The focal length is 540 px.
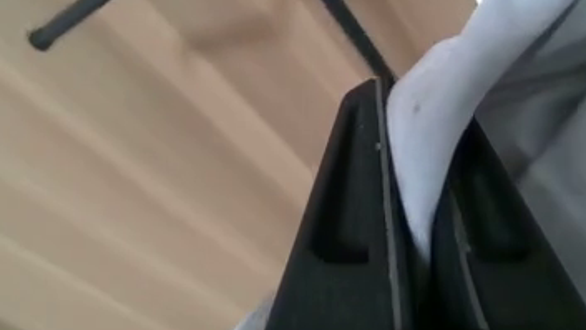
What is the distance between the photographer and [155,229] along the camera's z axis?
3.396 ft

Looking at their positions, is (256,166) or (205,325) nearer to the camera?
(256,166)

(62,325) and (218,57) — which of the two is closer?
(218,57)

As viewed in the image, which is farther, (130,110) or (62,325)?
(62,325)

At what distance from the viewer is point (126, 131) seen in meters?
0.882

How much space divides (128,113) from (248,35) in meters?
0.234

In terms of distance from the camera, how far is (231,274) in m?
1.124

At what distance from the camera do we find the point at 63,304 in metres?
1.201

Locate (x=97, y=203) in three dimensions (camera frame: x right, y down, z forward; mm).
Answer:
(-332, 63, 991)

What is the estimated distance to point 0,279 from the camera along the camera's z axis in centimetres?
114.3

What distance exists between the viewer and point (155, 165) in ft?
3.044

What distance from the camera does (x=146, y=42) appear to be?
0.768m

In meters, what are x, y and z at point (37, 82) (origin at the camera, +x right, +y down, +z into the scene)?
(-0.362, -0.121, 0.820)

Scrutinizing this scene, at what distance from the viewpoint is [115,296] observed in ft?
3.873

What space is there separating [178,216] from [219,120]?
23.7 centimetres

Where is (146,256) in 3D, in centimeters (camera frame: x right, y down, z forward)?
(-27.2, 17.0, 108.8)

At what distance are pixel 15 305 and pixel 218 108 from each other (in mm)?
679

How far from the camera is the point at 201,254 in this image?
3.555 feet

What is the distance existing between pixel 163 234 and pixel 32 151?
265mm

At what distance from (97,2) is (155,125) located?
37.6 centimetres

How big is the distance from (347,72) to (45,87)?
17.15 inches
